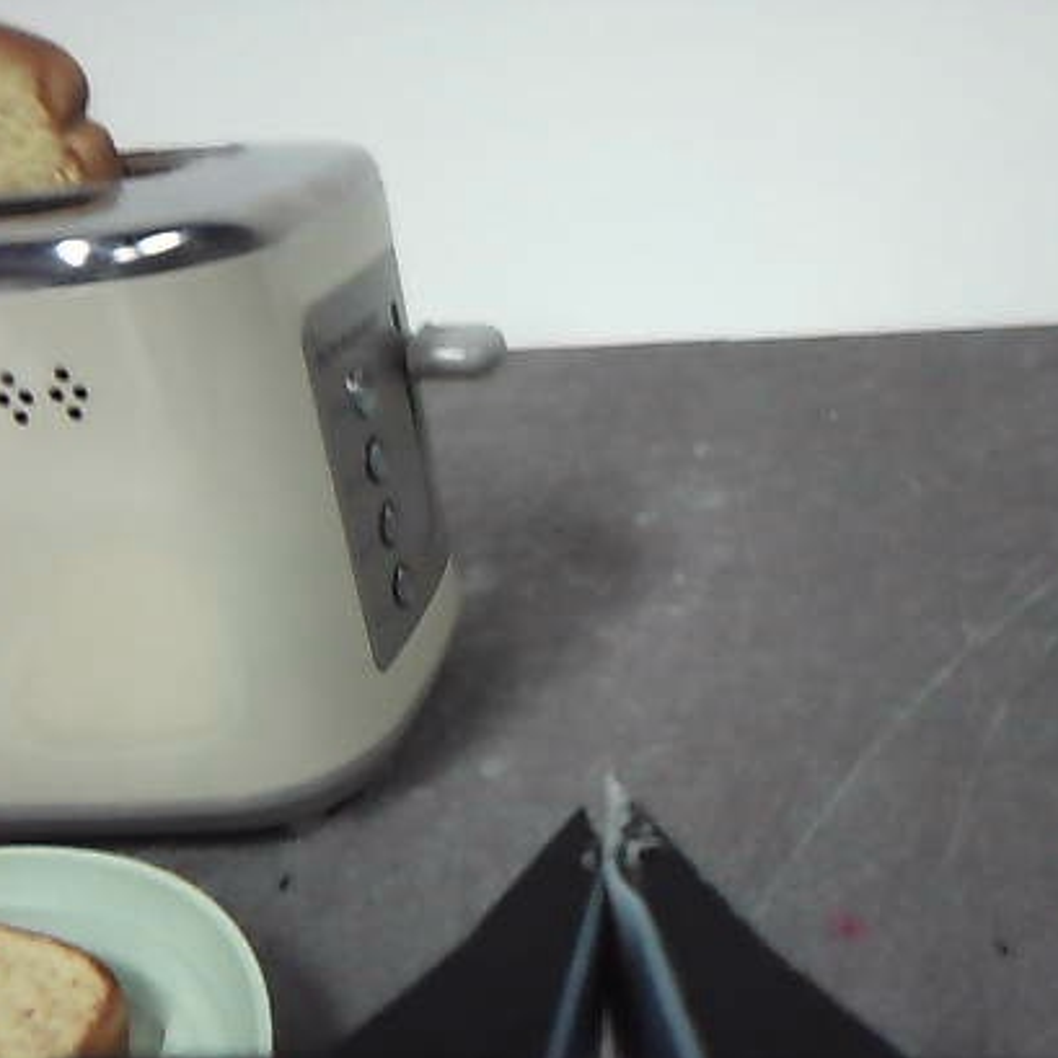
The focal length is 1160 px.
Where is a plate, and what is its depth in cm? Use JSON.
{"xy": [179, 940], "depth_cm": 29.8}
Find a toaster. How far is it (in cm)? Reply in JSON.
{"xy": [102, 490], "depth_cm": 28.6}
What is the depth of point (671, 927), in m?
0.100
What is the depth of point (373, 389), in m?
0.335
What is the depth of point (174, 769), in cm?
32.9
